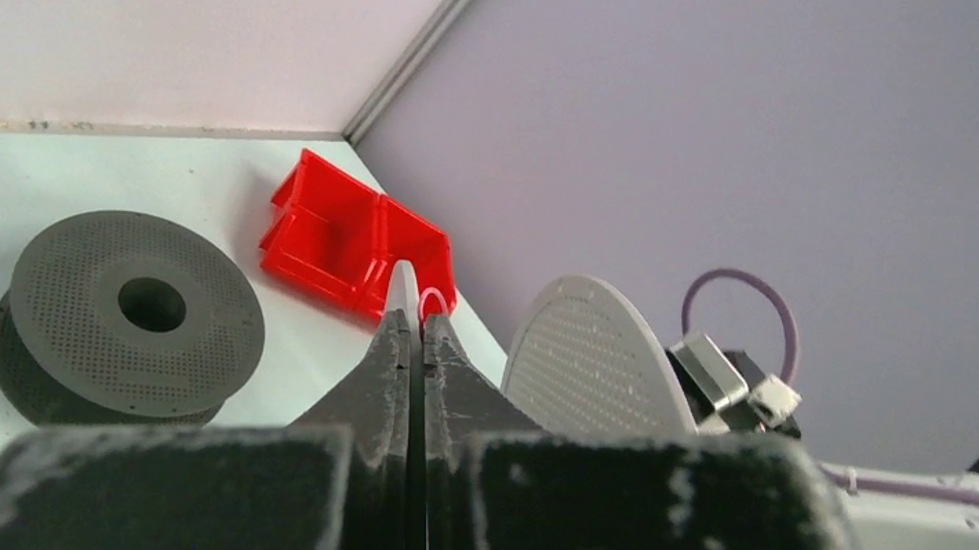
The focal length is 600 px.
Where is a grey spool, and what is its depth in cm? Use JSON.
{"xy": [133, 299], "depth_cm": 48.9}
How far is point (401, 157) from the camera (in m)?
1.03
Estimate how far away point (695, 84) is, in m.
0.77
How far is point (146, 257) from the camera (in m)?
0.51
